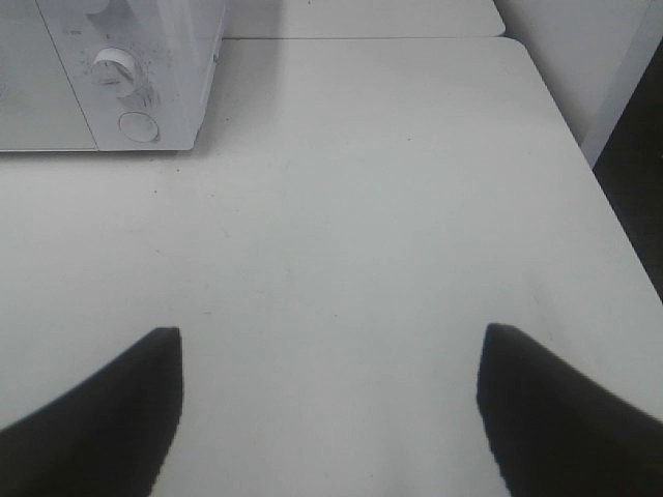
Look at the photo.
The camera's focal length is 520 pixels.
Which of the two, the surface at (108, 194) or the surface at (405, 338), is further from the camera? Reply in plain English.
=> the surface at (108, 194)
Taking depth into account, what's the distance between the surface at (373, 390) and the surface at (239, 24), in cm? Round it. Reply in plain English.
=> approx 55 cm
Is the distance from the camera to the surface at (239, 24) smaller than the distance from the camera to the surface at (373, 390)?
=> No.
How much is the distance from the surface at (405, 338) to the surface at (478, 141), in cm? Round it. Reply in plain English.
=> Roughly 26 cm.
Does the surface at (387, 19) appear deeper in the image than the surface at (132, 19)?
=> Yes.
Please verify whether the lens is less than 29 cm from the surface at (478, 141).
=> No.
